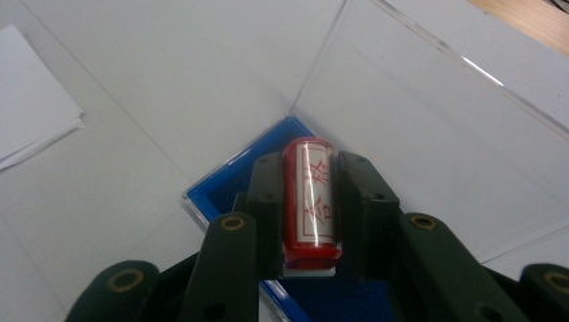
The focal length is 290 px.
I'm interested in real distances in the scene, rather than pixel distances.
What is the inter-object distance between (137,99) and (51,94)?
0.191ft

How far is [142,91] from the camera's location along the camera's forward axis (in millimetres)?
209

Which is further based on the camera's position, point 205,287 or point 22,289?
point 22,289

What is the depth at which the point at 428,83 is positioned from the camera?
0.755ft

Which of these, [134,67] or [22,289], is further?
[134,67]

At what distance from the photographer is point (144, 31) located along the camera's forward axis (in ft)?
0.767

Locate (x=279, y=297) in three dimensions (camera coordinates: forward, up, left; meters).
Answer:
(0.146, -0.068, 0.002)

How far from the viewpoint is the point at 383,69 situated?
233 mm

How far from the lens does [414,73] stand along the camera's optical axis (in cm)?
23.3

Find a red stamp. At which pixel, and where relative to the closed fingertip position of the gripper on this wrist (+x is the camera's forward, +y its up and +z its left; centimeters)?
(309,201), offset (-1.8, -0.5, 0.1)

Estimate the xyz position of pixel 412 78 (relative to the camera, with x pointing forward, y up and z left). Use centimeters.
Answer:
(23.1, 6.6, -10.3)

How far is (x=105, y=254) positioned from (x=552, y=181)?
0.965 ft

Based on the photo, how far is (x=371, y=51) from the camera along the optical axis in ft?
0.786

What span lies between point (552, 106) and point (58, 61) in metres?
0.383

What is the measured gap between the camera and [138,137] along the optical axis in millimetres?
194

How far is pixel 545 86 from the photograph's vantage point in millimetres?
237

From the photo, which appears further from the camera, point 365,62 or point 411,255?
point 365,62

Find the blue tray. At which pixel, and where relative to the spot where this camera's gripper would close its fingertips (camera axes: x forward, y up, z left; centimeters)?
(222, 187), offset (5.5, -0.6, 4.4)

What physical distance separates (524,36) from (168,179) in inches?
12.71
